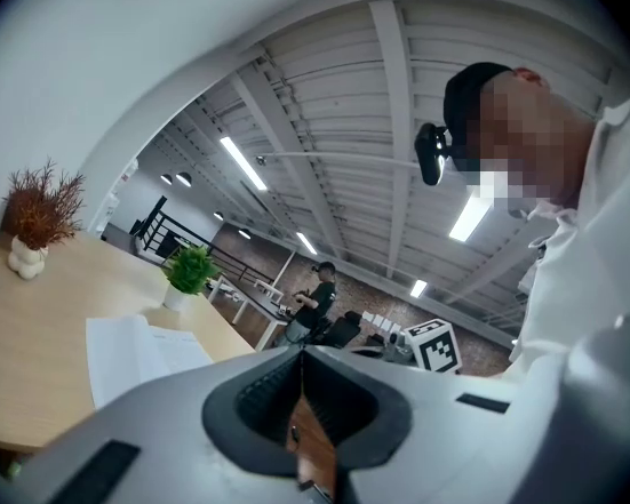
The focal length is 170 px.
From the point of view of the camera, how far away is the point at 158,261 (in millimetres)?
2880

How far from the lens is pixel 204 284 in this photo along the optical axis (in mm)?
638

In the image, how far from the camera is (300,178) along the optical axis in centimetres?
270.2

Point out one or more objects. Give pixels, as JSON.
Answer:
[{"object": "book", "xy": [135, 353]}]

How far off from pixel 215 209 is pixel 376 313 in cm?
560.5

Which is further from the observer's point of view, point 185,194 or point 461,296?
point 185,194

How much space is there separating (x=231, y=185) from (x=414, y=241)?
487.4cm

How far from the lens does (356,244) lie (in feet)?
14.60

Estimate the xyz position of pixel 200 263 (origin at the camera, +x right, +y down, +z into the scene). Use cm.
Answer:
(-43.4, 4.0, 58.0)

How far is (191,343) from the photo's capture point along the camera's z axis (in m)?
0.43

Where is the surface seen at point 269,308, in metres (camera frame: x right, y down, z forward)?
(-0.526, 0.647, 1.890)

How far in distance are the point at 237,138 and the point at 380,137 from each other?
8.982 ft

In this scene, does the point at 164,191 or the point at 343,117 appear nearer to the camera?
the point at 343,117

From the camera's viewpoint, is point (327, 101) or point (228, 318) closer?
point (327, 101)

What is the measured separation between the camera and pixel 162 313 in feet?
1.58

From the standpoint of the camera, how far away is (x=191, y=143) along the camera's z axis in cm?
372.0

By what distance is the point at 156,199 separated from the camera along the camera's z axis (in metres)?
4.00

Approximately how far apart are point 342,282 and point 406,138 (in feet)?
12.77
